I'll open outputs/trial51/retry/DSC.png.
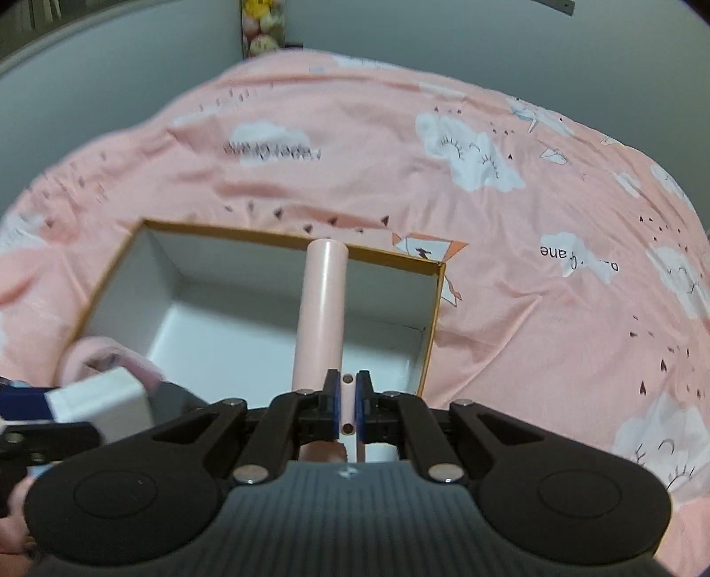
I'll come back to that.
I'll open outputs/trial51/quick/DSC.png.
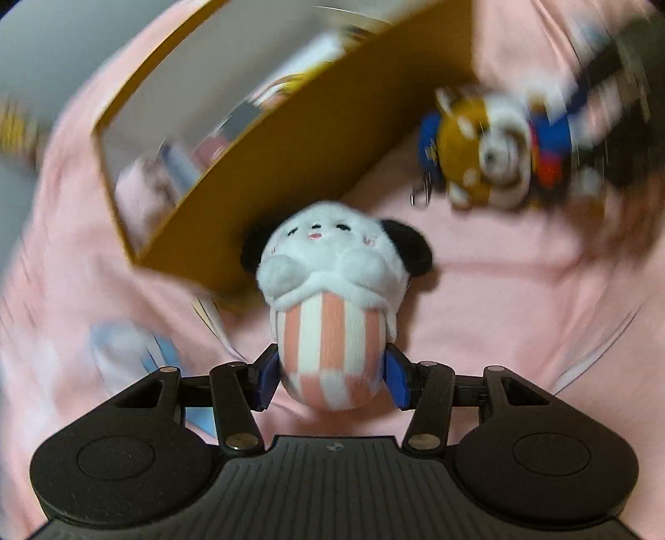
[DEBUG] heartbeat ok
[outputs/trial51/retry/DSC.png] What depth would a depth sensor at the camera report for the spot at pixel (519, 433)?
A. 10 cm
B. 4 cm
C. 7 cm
C
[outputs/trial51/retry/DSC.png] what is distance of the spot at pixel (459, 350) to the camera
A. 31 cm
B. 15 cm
A
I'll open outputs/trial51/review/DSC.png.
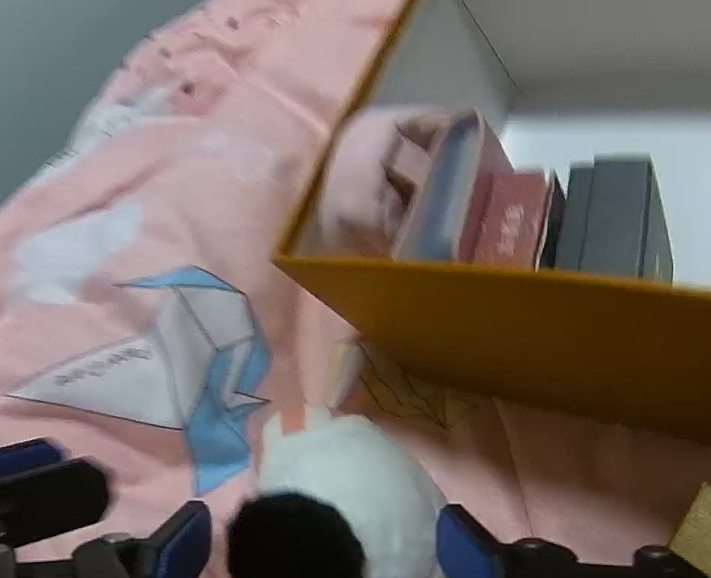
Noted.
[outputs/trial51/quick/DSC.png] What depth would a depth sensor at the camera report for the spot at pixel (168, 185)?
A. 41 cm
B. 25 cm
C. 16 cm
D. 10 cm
C
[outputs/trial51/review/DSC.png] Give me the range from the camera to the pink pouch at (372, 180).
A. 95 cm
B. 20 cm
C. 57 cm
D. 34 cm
B
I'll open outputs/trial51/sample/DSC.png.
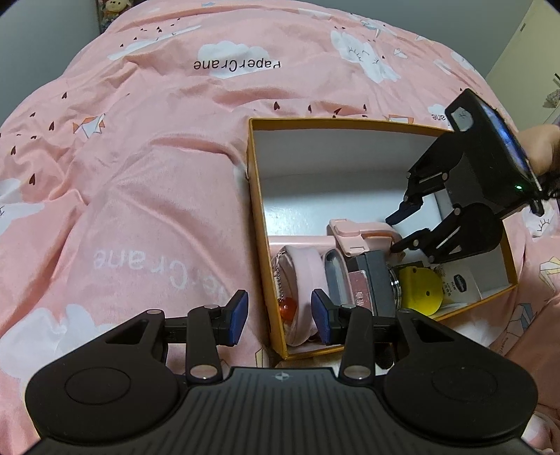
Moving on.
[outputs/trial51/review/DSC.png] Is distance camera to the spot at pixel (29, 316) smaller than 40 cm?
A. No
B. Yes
B
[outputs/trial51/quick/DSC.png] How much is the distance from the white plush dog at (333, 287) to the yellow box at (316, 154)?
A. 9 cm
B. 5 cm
A
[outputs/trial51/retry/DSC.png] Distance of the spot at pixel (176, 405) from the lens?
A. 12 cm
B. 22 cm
B
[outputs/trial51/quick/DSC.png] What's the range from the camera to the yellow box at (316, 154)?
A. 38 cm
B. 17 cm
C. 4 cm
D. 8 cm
B
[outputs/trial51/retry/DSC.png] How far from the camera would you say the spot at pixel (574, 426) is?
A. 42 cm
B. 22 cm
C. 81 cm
B
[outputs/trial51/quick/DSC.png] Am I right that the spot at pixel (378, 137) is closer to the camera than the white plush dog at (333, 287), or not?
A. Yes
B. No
B
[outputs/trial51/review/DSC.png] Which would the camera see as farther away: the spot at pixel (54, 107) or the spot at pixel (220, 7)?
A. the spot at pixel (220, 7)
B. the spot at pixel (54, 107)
B
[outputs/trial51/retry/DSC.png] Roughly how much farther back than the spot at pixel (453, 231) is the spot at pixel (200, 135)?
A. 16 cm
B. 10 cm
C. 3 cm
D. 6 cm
B
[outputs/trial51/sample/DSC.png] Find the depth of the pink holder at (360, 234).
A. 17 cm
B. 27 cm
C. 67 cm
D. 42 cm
B
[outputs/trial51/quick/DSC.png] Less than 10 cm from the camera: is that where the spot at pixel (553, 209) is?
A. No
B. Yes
A
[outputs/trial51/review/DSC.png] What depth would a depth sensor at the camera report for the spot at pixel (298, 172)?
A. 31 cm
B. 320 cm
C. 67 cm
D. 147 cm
A
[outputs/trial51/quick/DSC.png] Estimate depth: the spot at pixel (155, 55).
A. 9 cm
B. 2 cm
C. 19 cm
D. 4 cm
C
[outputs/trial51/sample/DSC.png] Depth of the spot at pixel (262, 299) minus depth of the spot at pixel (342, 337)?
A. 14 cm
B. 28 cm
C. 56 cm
A
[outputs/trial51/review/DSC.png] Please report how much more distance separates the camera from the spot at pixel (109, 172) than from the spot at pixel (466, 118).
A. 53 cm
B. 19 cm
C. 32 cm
B
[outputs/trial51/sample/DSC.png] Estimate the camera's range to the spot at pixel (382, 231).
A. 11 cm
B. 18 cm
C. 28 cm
C
